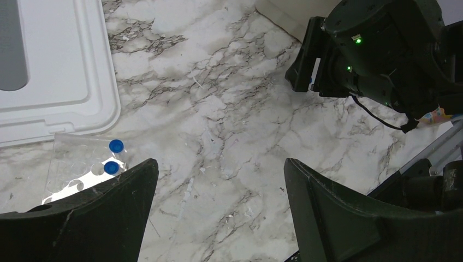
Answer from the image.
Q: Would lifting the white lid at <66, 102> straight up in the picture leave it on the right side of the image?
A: no
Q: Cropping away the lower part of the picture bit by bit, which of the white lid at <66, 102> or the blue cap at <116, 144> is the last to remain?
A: the white lid
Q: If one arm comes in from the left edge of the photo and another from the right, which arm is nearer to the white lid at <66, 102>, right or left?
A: left
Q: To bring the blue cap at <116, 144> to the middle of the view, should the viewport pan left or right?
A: left
